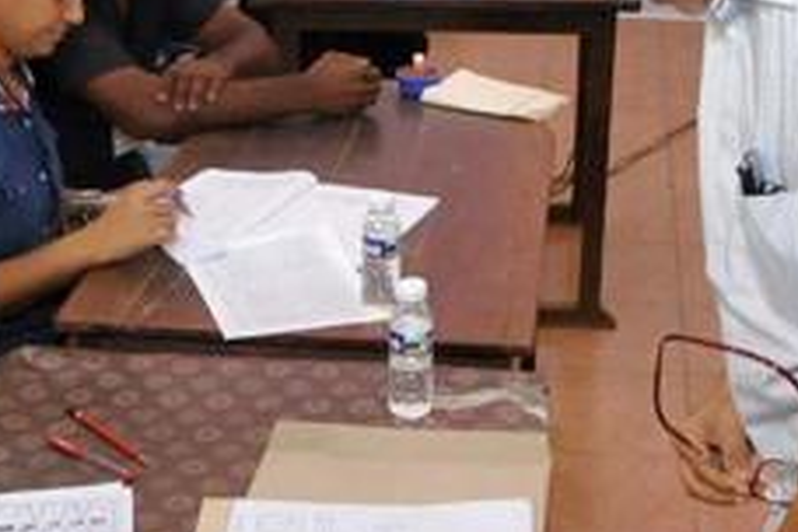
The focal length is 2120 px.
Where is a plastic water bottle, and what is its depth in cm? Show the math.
Location: (411, 351)
Edges: (411, 421), (414, 278)
Apparent size = sqrt((414 - 411)^2 + (421 - 278)^2) = 143 px
True size ≈ 14.0 cm
Depth = focal length * true size / apparent size = 2120 * 14.0 / 143 = 207.6 cm
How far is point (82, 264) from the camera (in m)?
2.407
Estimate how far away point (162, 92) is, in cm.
291.2
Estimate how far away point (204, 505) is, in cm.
188.1
